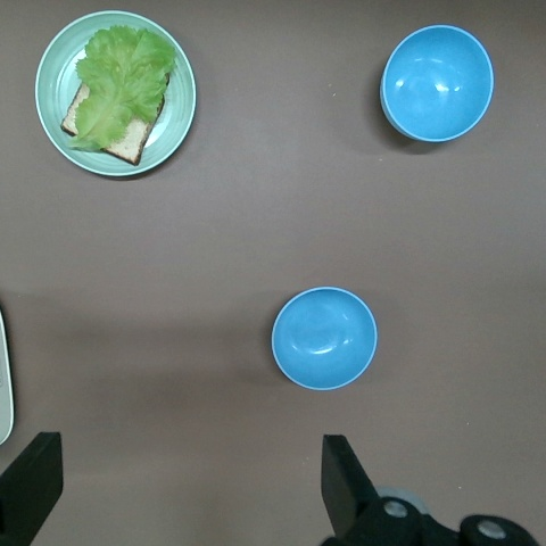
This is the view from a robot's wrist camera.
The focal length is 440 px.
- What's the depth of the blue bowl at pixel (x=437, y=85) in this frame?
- approx. 22.4 inches
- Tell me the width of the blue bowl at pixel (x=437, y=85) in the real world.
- approx. 5.1 inches
